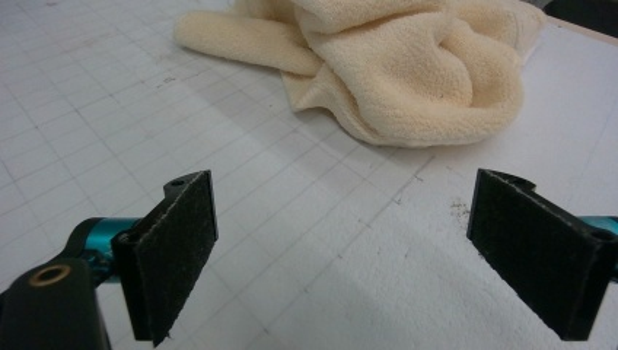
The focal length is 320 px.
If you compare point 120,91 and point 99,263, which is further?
point 120,91

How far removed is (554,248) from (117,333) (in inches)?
6.02

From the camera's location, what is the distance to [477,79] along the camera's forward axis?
0.204 meters

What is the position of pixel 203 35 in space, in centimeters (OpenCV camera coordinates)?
(-8.2, -11.0, 24.6)

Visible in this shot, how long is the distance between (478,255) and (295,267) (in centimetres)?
9.2

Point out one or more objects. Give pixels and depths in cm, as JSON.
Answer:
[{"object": "towel", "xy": [407, 72], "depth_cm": 19.0}]

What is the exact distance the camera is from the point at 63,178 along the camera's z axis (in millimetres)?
177

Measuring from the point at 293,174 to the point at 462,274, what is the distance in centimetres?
10.2

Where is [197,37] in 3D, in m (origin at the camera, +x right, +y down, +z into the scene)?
(-0.087, -0.109, 0.248)

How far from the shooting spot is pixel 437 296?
144mm

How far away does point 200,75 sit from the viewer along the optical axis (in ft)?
0.802

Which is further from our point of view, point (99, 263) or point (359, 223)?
point (359, 223)

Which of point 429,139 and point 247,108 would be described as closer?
point 429,139

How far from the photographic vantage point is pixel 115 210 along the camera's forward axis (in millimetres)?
165

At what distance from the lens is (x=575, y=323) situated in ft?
0.219

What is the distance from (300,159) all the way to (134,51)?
18.3 centimetres

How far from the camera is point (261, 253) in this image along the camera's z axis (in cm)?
15.4

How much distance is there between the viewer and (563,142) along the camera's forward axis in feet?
0.712
